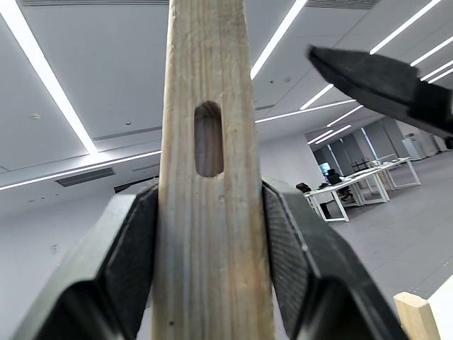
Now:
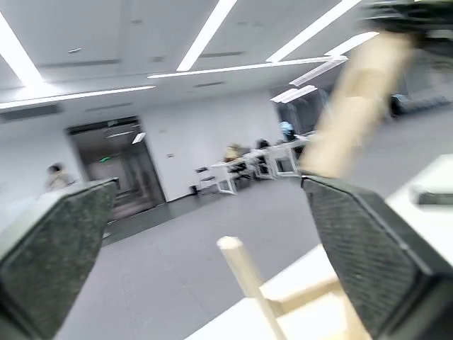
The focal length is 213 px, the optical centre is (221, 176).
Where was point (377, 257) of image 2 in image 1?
on the gripper
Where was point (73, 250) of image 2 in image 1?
on the gripper
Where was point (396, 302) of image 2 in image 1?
on the gripper
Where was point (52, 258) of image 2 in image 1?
on the gripper
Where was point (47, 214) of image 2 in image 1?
on the gripper
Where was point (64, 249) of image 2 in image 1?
on the gripper
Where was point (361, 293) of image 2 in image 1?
on the gripper
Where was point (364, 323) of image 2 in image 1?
on the gripper
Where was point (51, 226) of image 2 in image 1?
on the gripper
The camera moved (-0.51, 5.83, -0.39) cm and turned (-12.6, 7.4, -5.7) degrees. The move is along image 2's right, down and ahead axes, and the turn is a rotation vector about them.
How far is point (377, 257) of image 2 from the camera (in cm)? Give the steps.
Match in image 1: it moves with the camera, so can't triangulate
Depth: about 6.7 cm
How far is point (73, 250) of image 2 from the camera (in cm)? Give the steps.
Match in image 1: it moves with the camera, so can't triangulate
Depth: about 7.8 cm
